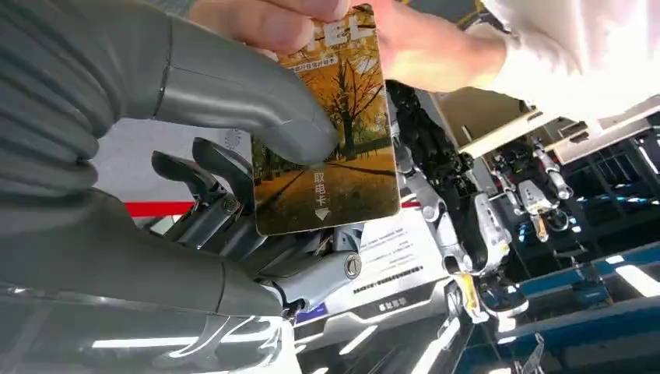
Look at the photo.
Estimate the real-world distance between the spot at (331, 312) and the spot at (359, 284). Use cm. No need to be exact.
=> 120
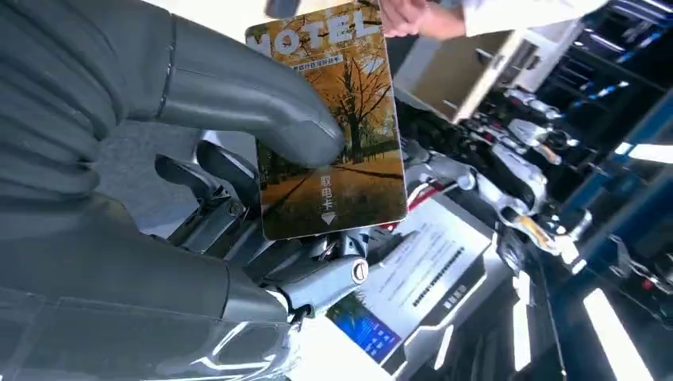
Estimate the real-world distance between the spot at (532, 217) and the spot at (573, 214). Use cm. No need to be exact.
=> 22
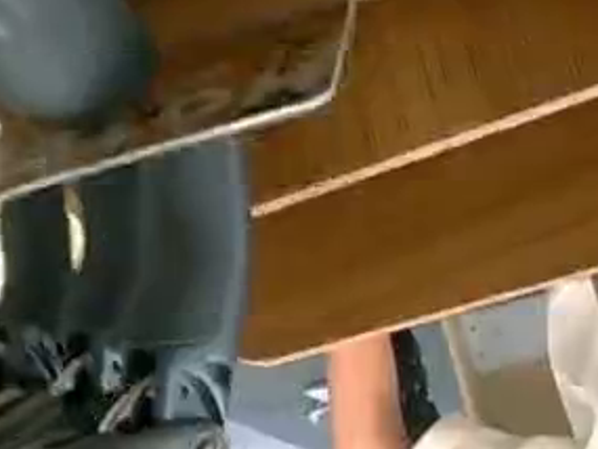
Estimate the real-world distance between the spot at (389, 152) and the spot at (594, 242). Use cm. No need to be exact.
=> 4
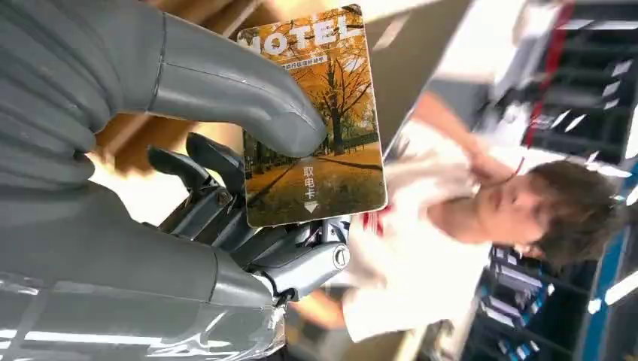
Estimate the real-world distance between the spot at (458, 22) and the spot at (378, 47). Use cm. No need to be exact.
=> 11
